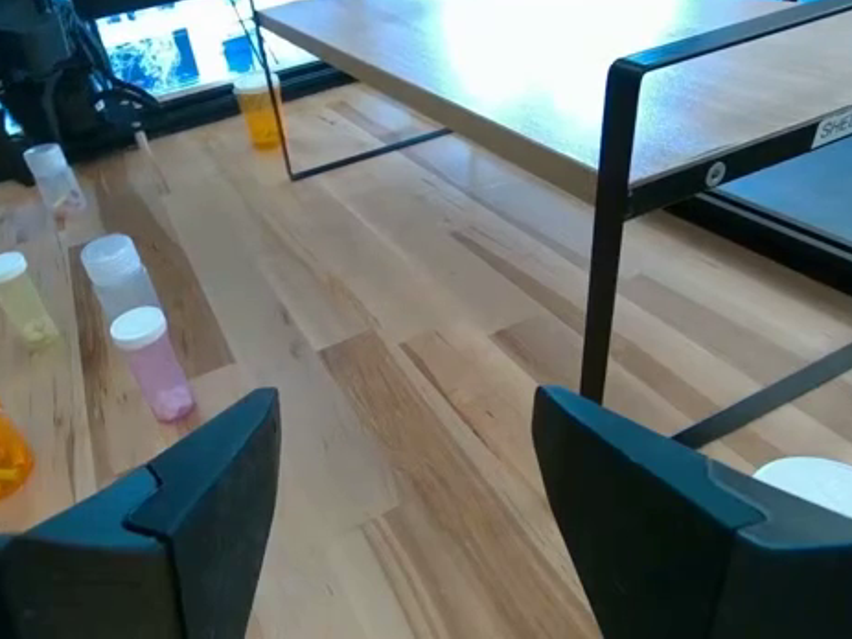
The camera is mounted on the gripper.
If the yellowish bottle located at column 6, row 278 were pushed directly away from the pink bottle located at column 140, row 325, would it move to the right or left in the image?
1: left
2: right
1: left
Which side should I shove the pink bottle located at column 140, row 325 from, left or right, so it slides out of the frame across the more distant side edge?
1: right
2: left
2: left
